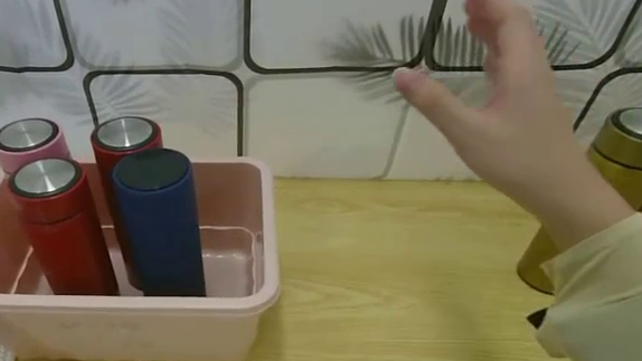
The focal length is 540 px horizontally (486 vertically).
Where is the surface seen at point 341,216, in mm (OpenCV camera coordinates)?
(24, 52, 709)

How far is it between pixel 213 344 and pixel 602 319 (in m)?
0.285

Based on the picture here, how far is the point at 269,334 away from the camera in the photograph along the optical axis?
1.784 feet

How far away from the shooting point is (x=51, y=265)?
0.431m

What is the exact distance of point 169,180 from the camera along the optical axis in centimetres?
41.2

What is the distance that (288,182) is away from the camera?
763 millimetres

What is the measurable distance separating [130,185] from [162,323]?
0.133 metres

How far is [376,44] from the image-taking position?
2.035 ft

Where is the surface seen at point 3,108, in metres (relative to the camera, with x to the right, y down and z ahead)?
(-0.404, -0.107, 0.633)

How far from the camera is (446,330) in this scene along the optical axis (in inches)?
22.99

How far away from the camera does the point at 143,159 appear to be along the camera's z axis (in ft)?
1.384

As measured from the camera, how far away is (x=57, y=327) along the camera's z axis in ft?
1.374

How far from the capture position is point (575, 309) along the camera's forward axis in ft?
1.049

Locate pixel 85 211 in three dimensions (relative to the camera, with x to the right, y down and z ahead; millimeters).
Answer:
(-196, 28, 424)
